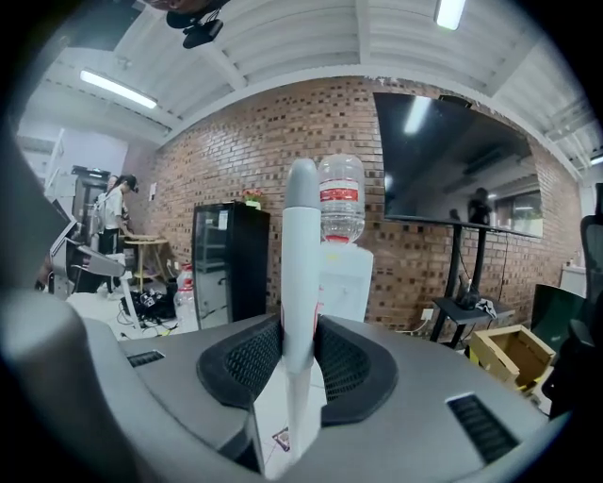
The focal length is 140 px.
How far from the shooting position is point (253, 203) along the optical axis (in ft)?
3.55

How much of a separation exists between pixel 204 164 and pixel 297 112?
3.940 feet

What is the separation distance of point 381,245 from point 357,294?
50.9cm

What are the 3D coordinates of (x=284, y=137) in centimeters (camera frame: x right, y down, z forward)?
(-14.8, -90.9, 111.5)

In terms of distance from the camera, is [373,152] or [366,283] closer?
[366,283]

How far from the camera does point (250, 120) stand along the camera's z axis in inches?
48.21

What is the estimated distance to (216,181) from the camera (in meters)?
1.35

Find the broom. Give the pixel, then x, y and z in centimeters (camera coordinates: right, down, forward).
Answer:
[301,245], at (0.1, 0.4, 7.6)

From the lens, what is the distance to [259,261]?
103.3 centimetres

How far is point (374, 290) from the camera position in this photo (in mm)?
939

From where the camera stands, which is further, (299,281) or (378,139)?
(378,139)

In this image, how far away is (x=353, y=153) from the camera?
95.8 centimetres

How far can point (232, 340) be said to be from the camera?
0.06 meters

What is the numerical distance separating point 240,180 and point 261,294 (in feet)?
3.44

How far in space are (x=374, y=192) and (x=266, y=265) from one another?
38.96 inches

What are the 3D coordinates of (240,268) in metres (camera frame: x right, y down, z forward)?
(-0.365, 0.179, 0.824)

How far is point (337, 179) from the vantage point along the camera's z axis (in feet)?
2.08

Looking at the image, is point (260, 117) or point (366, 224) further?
point (260, 117)
